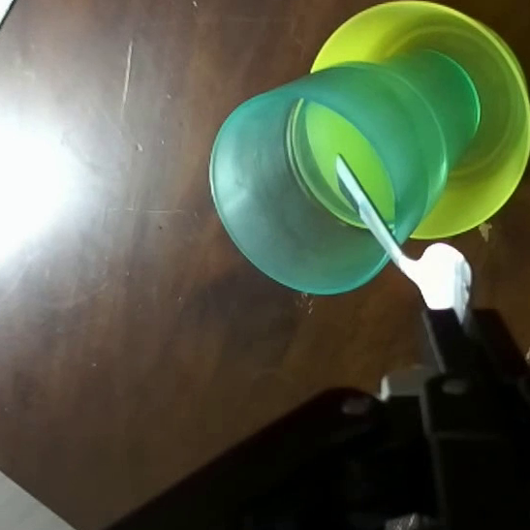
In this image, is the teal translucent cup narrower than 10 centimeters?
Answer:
Yep.
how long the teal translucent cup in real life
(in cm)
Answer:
I make the teal translucent cup about 13.3 centimeters.
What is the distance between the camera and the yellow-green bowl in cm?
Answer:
Looks like 36.4 centimeters.
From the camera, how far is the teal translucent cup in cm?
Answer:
The depth is 29.1 centimeters.
